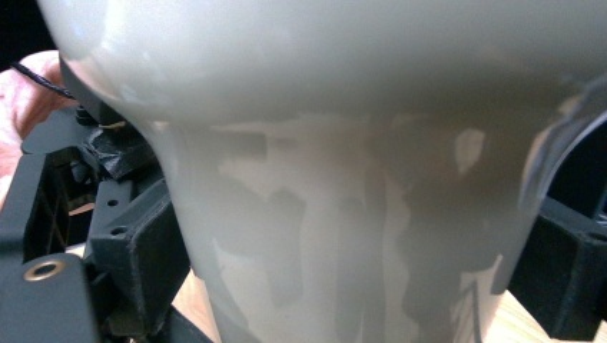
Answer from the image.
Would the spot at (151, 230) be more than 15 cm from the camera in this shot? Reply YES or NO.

NO

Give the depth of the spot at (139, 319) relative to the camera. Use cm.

6.3 cm

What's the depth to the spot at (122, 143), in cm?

11.5 cm

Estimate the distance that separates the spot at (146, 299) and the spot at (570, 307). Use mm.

86 mm

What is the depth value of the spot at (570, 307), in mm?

62 mm

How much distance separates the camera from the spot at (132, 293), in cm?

6.2 cm

